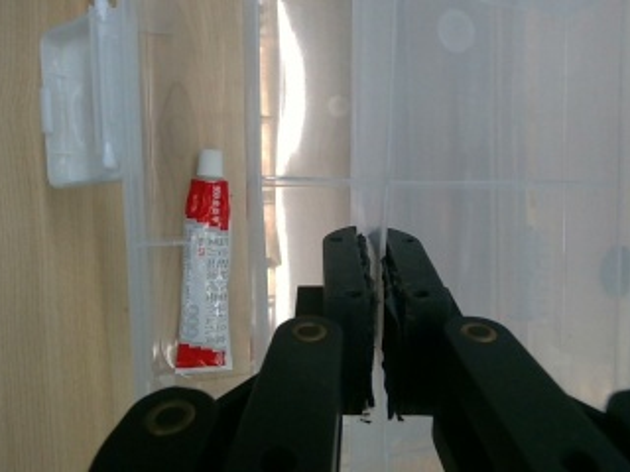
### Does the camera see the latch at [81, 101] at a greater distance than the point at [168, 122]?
no

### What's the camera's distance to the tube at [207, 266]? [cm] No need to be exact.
about 22 cm

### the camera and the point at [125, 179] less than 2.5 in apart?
no

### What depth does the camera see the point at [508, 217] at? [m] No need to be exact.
about 0.19 m

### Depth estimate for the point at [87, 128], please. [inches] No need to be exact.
about 7 in

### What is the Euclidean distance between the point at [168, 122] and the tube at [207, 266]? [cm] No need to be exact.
about 9 cm

